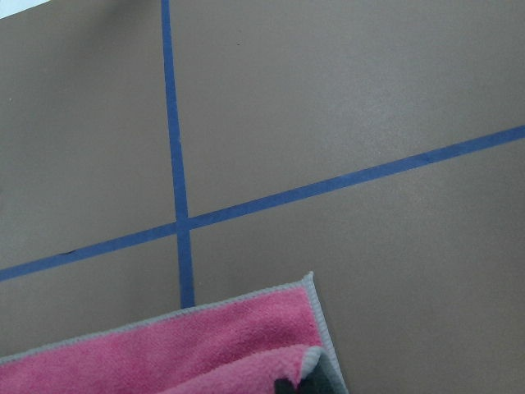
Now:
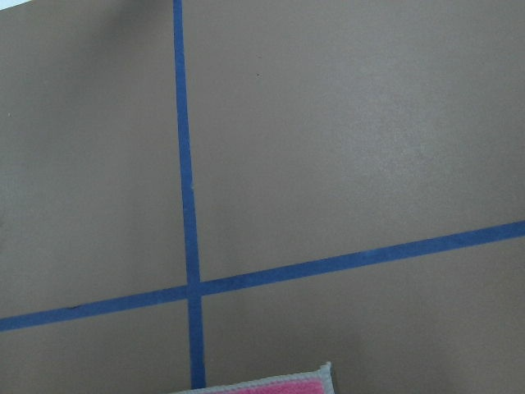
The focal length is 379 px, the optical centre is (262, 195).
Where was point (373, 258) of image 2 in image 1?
[349, 181]
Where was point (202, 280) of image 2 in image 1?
[189, 216]
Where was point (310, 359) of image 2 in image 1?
[293, 272]
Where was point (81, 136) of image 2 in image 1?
[77, 110]
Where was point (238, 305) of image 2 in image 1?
[224, 234]
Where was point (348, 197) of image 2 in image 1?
[323, 134]
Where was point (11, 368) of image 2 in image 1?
[8, 311]
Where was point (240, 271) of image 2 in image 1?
[226, 205]
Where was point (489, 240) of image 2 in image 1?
[454, 155]
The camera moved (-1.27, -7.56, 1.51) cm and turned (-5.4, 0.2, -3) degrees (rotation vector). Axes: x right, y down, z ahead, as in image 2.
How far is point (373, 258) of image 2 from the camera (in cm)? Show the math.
Same point in image 1: (349, 181)
Lens distortion: small
With the camera's turn undone = (349, 181) rotated by (5.4, -0.2, 3) degrees = (350, 150)
Disparity in y = 150 − 258 = -108 px
Pixels from centre = 150 − 195 = -45 px
Depth = (focal length × move down − pixels from centre × move ahead) / disparity = (379 × (-7.56) − (-45) × 1.51) / (-108) = (-2865.24 − (-67.95)) / (-108) = -2797.29 / (-108) = 25.9 cm
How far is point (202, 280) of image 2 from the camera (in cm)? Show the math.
Same point in image 1: (189, 216)
Lens distortion: small
With the camera's turn undone = (189, 216) rotated by (5.4, -0.2, 3) degrees = (188, 176)
Disparity in y = 176 − 280 = -104 px
Pixels from centre = 176 − 195 = -19 px
Depth = (focal length × move down − pixels from centre × move ahead) / disparity = (379 × (-7.56) − (-19) × 1.51) / (-104) = (-2865.24 − (-28.69)) / (-104) = -2836.55 / (-104) = 27.3 cm
